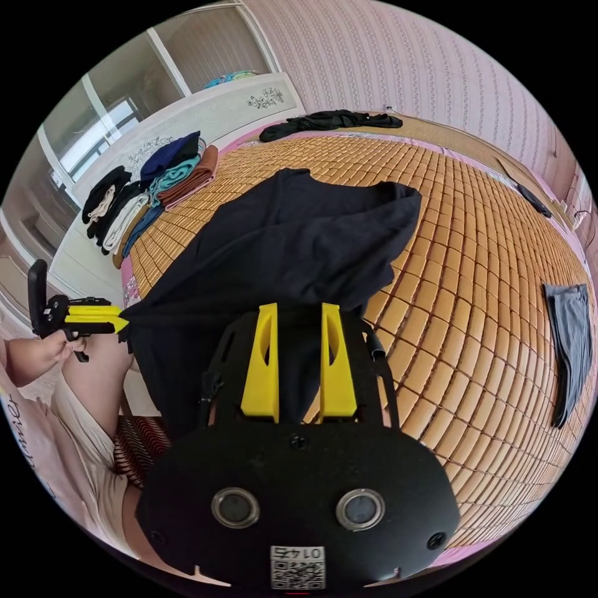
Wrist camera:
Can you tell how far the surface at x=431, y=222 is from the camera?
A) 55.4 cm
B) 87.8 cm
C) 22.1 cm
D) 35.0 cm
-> C
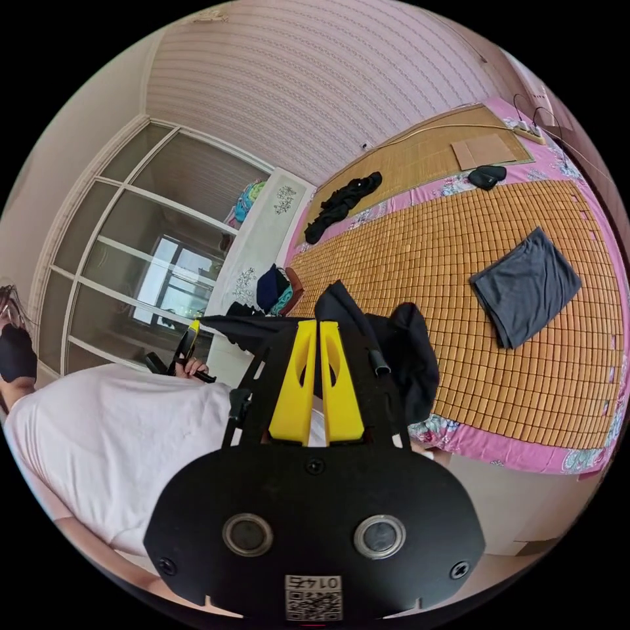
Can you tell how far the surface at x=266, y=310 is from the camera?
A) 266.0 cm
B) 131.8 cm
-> B
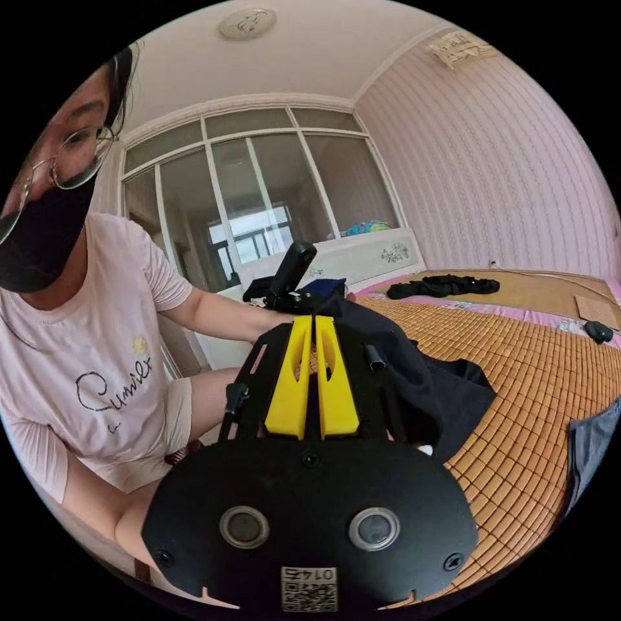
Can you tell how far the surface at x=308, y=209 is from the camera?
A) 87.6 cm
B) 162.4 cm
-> B
